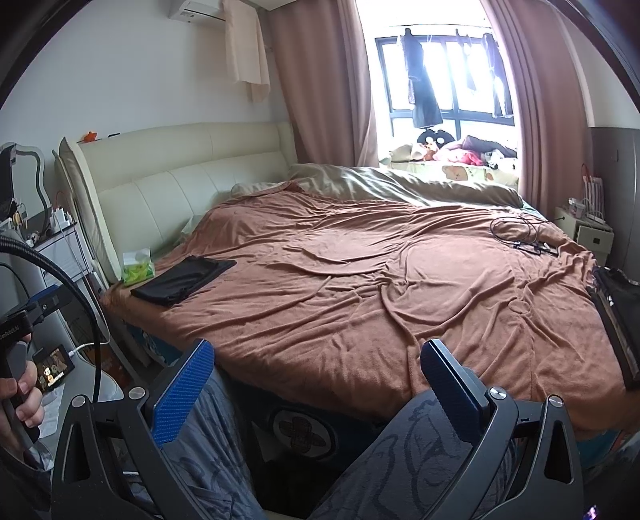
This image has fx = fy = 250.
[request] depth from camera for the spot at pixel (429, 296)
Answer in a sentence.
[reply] The camera is separated from the spot at pixel (429, 296) by 0.40 metres.
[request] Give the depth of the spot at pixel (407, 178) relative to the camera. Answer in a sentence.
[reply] Seen from the camera, the spot at pixel (407, 178) lies at a depth of 1.23 metres.
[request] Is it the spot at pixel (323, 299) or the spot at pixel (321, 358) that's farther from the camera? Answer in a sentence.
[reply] Of the two, the spot at pixel (323, 299) and the spot at pixel (321, 358), the farther is the spot at pixel (323, 299).
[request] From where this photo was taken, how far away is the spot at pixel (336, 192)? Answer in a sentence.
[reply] The z-distance from the camera to the spot at pixel (336, 192) is 1.25 metres.
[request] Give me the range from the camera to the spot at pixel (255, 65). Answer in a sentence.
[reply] The spot at pixel (255, 65) sits 1.23 metres from the camera.
